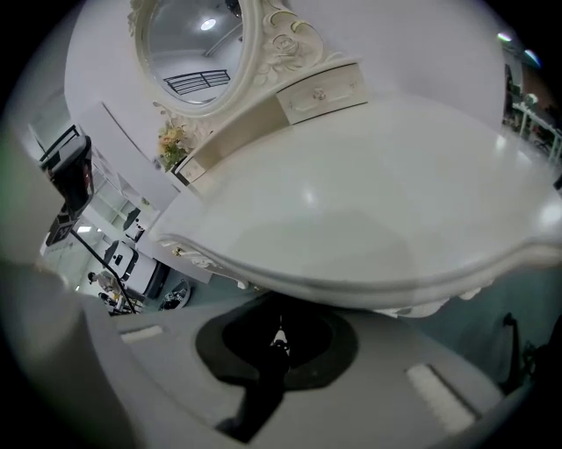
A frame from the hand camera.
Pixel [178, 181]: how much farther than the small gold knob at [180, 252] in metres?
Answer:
0.519
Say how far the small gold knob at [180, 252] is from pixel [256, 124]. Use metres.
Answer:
0.470
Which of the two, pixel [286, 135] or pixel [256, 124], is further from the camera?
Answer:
pixel [256, 124]
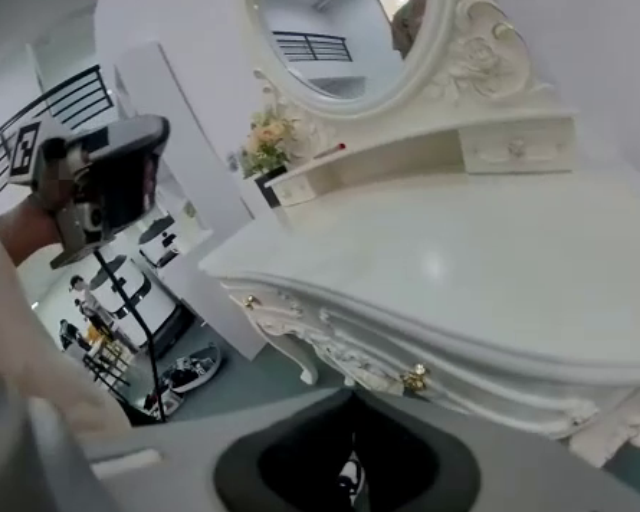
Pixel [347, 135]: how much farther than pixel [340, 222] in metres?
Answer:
0.154
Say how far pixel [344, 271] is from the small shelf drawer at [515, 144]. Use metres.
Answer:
0.305
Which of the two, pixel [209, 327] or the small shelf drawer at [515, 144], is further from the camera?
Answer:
pixel [209, 327]
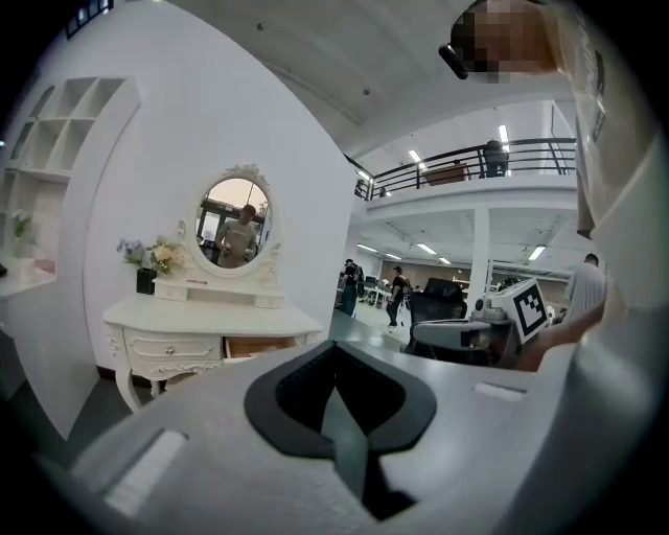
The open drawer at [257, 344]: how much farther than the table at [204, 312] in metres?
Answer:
0.096
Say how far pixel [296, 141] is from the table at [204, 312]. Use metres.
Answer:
1.309
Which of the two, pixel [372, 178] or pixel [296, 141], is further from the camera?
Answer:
pixel [372, 178]
